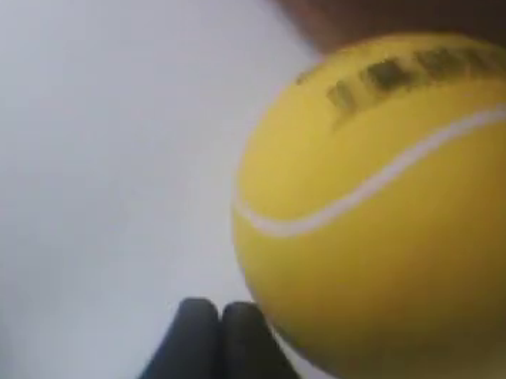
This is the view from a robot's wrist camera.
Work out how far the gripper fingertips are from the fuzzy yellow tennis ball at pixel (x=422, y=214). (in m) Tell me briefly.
Estimated at 0.047 metres.
